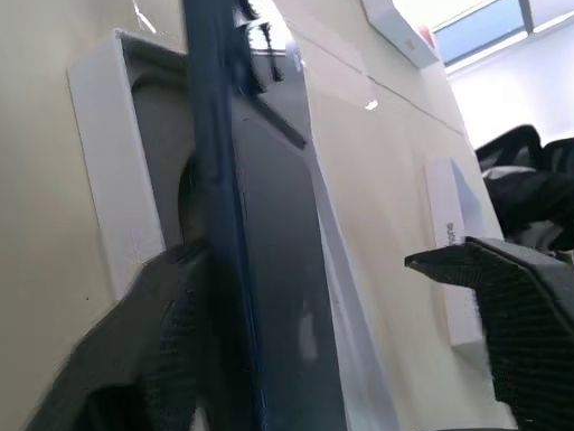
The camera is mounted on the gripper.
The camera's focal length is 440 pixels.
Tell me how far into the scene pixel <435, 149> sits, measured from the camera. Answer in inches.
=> ~18.7 inches.
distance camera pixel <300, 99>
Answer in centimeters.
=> ~13.7 centimeters.
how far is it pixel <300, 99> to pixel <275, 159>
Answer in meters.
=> ~0.031 meters.
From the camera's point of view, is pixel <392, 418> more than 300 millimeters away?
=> No.
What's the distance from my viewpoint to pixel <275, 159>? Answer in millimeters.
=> ~116 millimeters.
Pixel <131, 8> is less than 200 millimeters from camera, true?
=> Yes.
